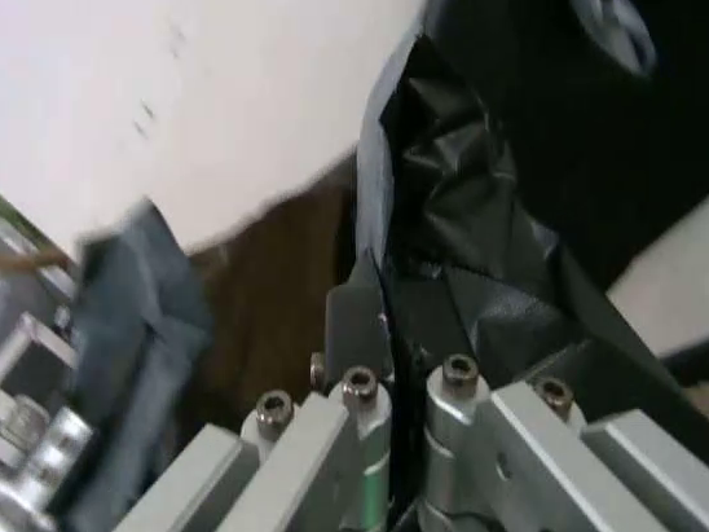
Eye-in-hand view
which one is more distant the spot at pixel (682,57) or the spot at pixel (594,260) The spot at pixel (594,260).
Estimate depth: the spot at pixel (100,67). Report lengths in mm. 516 mm.
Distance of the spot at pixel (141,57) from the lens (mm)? 498 mm.
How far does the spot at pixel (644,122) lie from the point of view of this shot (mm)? 380 mm.
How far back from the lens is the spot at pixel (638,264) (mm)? 500 mm.
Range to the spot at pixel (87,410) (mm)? 156 mm.
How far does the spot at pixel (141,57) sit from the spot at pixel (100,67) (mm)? 66 mm.
